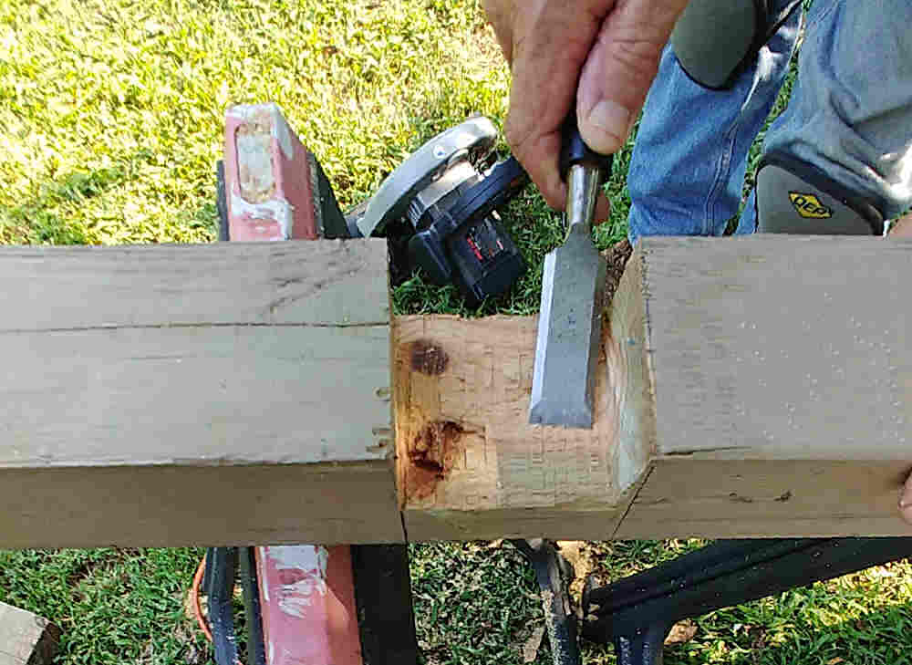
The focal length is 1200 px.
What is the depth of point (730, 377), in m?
0.623
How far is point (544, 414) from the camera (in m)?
0.687
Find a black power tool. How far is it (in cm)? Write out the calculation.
Position in the image: (449, 213)
Opposite edges: (427, 142), (478, 303)
Size in pixels = √((478 − 427)² + (303 − 142)²) = 169 px
True size ≈ 21.7 cm
Depth = focal length × true size / size in pixels = 1200 × 21.7 / 169 = 154.1 cm
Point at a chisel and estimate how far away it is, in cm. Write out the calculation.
Position in the image: (570, 296)
Opposite edges: (562, 424), (573, 107)
Size in pixels = √((573 − 562)² + (424 − 107)²) = 317 px
True size ≈ 18.4 cm
Depth = focal length × true size / size in pixels = 1200 × 18.4 / 317 = 69.7 cm
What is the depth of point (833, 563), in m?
1.026
